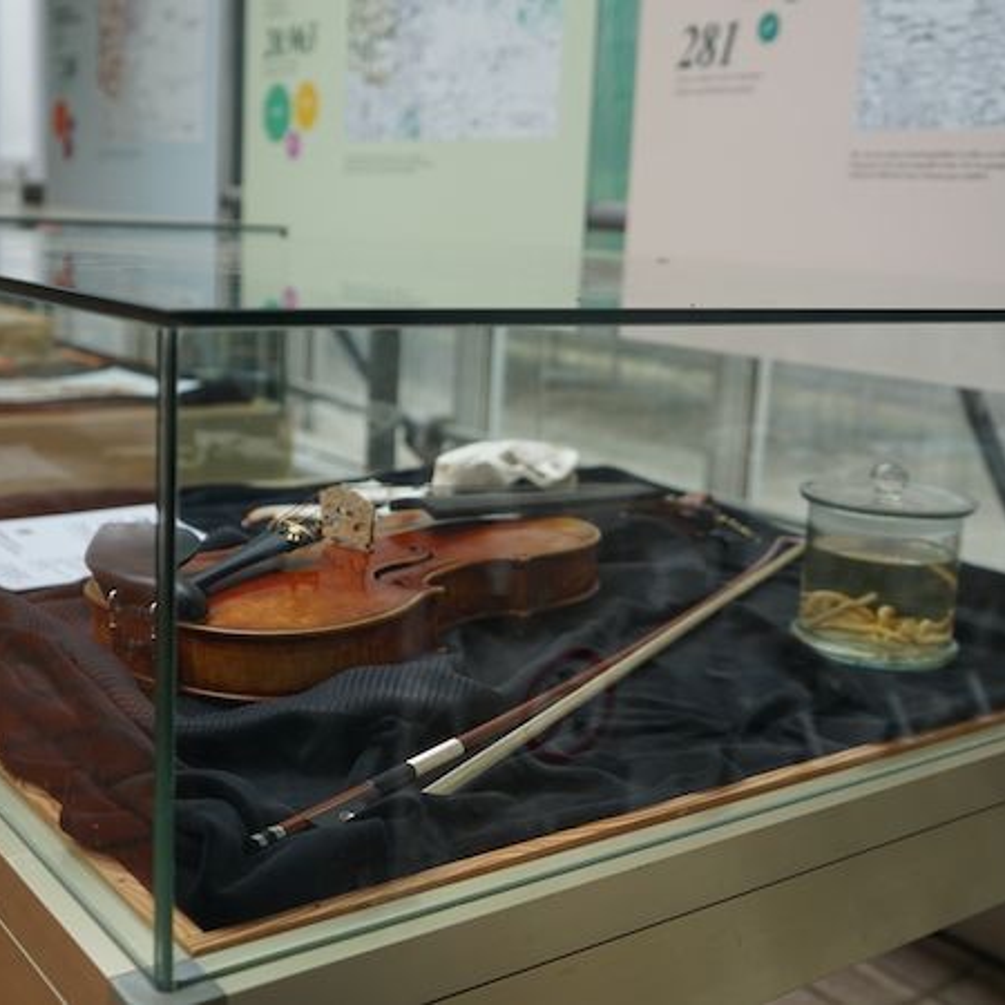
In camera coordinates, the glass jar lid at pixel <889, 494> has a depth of 2.1 m.
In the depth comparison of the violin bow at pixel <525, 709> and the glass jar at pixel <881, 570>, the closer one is the violin bow.
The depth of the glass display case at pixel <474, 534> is 1.8 m.
